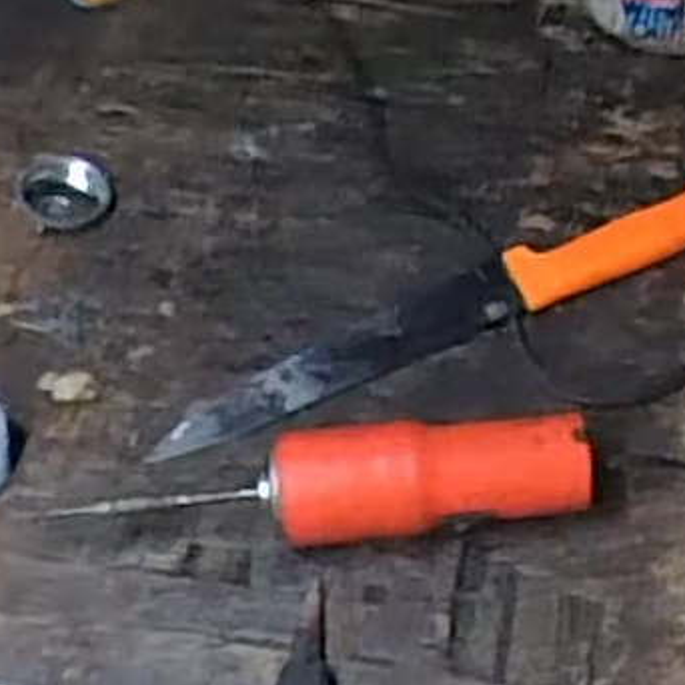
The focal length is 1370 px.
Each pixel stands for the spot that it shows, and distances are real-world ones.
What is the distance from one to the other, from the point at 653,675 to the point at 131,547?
0.218m

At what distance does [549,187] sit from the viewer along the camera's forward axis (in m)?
0.693

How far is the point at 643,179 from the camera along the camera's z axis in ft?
2.264

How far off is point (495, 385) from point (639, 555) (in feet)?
0.336

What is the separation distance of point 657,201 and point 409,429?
20.4 cm

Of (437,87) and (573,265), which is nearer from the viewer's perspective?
(573,265)

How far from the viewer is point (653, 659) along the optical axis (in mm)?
526

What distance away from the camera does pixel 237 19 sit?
0.798 metres

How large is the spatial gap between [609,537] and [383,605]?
0.318 feet

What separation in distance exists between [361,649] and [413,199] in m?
0.245

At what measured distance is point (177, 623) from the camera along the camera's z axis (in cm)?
55.3

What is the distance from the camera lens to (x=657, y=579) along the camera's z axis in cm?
54.7

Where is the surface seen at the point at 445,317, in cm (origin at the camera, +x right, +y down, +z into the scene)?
(4.8, -1.2, 63.6)

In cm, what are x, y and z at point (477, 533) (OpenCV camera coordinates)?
(5.5, 7.8, 55.9)

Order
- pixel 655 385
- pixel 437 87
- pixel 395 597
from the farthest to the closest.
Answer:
pixel 437 87 → pixel 655 385 → pixel 395 597

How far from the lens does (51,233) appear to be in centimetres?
69.6

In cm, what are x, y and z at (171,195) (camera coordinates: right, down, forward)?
(-8.7, -7.5, 70.8)

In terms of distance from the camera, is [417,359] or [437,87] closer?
[417,359]

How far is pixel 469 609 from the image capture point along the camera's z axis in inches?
21.53

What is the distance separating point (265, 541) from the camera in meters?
0.565

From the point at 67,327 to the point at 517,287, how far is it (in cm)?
21.4

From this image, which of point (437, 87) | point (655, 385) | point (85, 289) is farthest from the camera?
point (437, 87)
